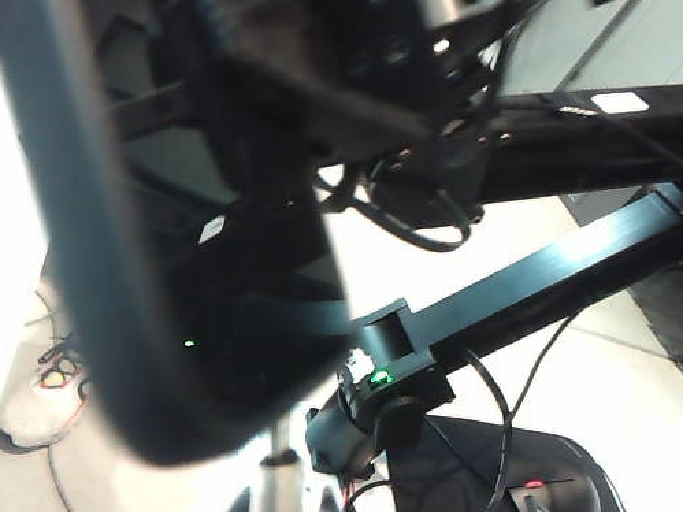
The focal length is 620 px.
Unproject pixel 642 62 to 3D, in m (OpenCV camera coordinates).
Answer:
(1.484, -0.955, 3.066)

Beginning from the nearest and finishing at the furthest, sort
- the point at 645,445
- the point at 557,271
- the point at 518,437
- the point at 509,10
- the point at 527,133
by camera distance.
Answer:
the point at 509,10 → the point at 527,133 → the point at 557,271 → the point at 518,437 → the point at 645,445

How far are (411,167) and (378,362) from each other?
0.18 meters

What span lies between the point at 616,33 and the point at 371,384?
3367mm

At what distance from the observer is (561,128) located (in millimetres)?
314

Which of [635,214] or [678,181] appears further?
[635,214]

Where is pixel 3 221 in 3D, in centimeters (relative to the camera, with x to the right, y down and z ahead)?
(-27.7, -2.9, 51.4)

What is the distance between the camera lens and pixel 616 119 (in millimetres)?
321

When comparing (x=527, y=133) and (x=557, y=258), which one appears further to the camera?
(x=557, y=258)

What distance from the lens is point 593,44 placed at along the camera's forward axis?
3329mm

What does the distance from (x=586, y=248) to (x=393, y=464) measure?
0.25 meters

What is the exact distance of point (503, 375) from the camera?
1867 millimetres

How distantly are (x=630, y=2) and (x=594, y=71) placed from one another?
1.198 ft

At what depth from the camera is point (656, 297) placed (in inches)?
106.50

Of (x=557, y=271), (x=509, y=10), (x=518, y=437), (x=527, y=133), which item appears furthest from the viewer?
(x=518, y=437)

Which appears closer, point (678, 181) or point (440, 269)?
point (678, 181)

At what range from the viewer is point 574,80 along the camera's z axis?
11.204ft

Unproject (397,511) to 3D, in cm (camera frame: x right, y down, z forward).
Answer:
(4.5, 20.4, 49.8)

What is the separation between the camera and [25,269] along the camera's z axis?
1.605 ft

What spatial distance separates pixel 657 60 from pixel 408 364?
3138 millimetres

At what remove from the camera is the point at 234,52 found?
0.310ft

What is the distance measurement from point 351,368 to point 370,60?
1.004ft

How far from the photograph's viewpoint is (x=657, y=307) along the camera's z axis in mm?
2689
